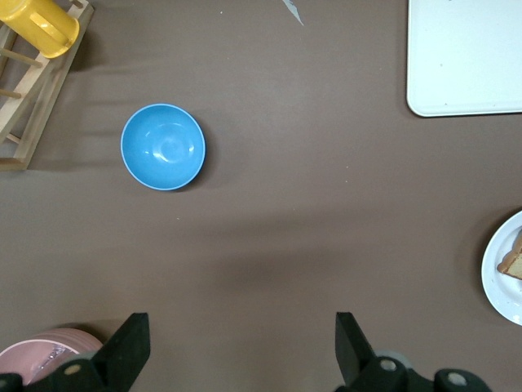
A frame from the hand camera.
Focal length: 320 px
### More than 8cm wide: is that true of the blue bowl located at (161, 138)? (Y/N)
Y

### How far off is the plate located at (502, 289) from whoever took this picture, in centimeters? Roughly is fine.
about 55cm

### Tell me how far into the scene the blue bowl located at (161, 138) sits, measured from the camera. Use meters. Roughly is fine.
about 0.53m

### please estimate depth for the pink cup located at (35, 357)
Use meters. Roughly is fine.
about 0.56m

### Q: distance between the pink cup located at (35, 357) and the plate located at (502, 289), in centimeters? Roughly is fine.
about 84cm

